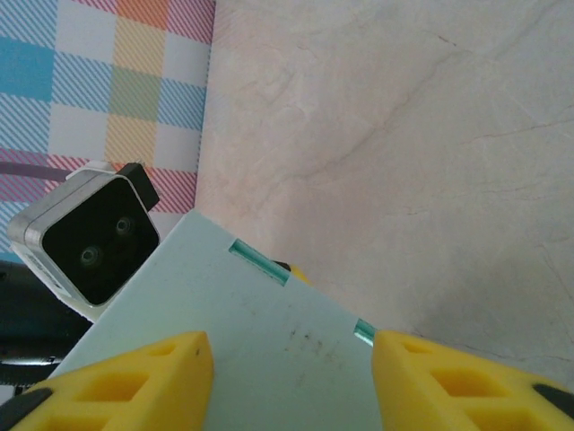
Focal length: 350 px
<question>how far away is the point at column 493, row 78 from the camera in this shot</question>
<answer>Looking through the camera, the point at column 493, row 78 is about 19.8 cm away.</answer>
<question>How far into the scene is the point at column 283, row 240, counting from the camera?</question>
<answer>From the look of it, the point at column 283, row 240 is 38.7 cm from the camera.</answer>
<question>Find the depth of the paper box at column 260, row 332.</question>
<answer>From the look of it, the paper box at column 260, row 332 is 10.5 cm from the camera.</answer>
<question>Out of the point at column 298, row 75 and the point at column 499, row 310, which is closer in?</question>
<answer>Looking at the point at column 298, row 75 and the point at column 499, row 310, the camera sits closer to the point at column 499, row 310.</answer>
<question>Does the point at column 326, row 376 lie farther from the camera than the point at column 65, row 323?</question>
<answer>no</answer>
